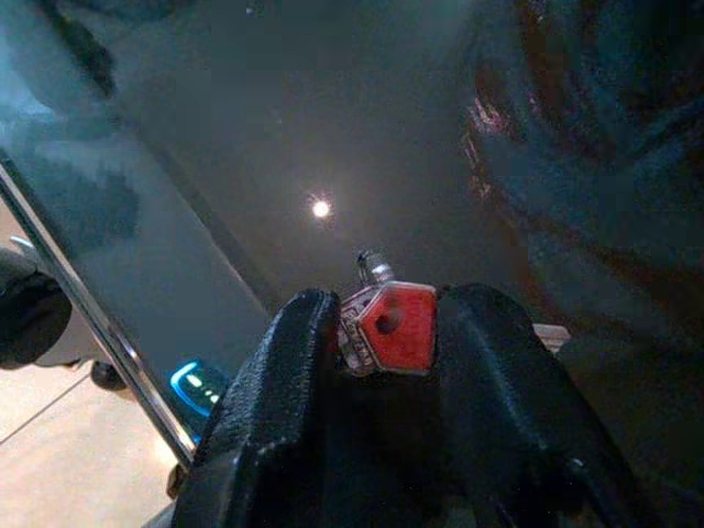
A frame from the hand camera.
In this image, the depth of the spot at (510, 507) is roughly 0.060 m.
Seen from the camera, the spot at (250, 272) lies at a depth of 0.120 m.
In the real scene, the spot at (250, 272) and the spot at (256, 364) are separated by 0.053 m, point to point.
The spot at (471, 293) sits 0.087 m from the camera.
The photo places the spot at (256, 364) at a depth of 0.070 m.
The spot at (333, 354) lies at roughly 0.079 m from the camera.
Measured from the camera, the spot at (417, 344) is 0.098 m away.
